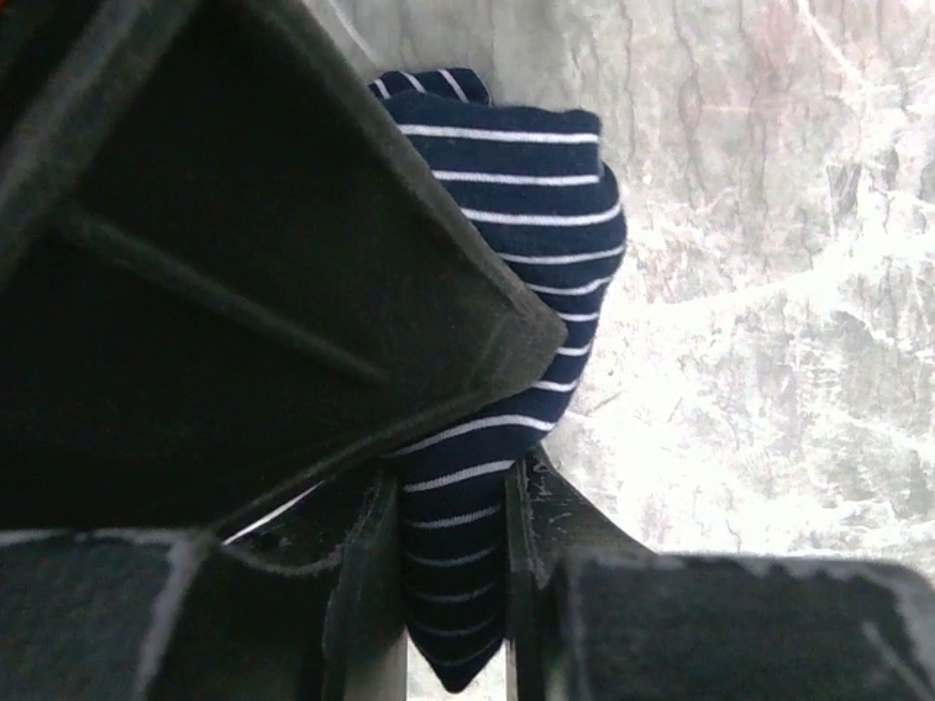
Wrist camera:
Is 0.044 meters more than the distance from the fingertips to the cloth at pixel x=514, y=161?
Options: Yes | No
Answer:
No
